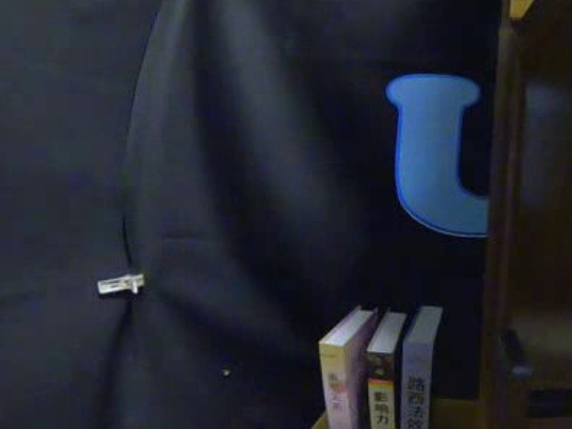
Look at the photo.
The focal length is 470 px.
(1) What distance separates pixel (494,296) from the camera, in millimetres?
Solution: 349 millimetres
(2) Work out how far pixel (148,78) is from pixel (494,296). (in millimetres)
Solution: 782 millimetres
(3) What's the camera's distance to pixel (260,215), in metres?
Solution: 0.869 metres
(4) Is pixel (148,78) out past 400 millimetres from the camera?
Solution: yes
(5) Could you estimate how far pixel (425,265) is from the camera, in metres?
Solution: 0.771 metres
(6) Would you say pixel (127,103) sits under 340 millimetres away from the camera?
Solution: no
